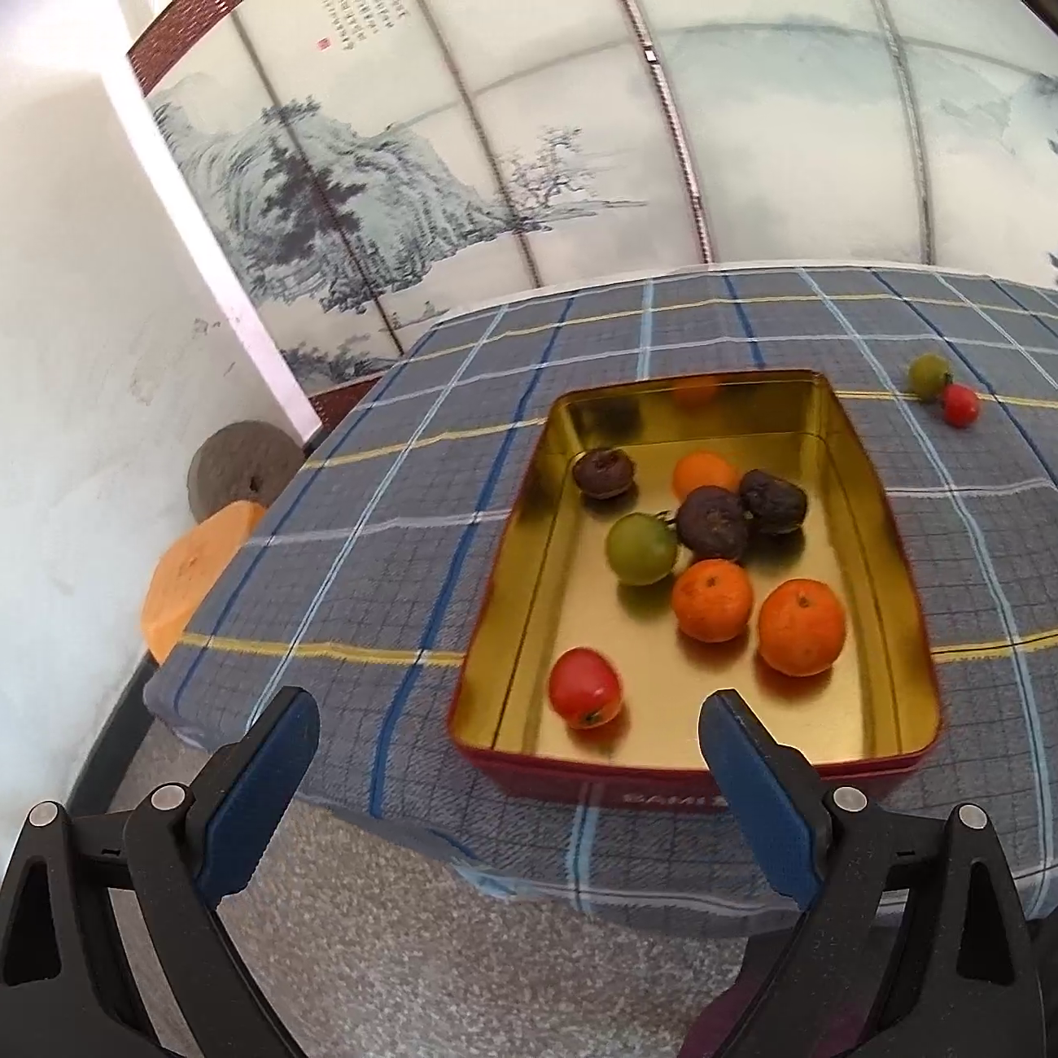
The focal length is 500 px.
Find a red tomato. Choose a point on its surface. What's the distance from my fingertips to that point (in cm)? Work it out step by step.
Where the fingertips would meet: at (505, 681), depth: about 13.1 cm
Red tomato: at (583, 681), depth: about 18.9 cm
Forward = object depth - fingertip depth = 18.9 - 13.1 = 5.8 cm
Right of the fingertips: about 3.0 cm
Down from the fingertips: about 1.6 cm
Distance = sqrt(forward^2 + right^2 + down^2) = sqrt(5.8^2 + 3.0^2 + 1.6^2) = 6.7 cm
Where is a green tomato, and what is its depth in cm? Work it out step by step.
Pixel: (637, 545)
Edge pixels: (641, 513), (641, 585)
Size in the image = 585 - 513 = 72 px
Actual size: about 3.4 cm
Depth = focal length * actual size / size in the image = 500 * 3.4 / 72 = 23.6 cm
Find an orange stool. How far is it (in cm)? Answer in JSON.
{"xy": [199, 556], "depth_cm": 81.0}
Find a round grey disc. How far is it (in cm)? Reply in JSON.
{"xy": [244, 461], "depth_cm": 147.7}
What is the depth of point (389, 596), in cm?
30.8
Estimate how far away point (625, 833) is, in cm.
16.6
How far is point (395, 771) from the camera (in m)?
0.217
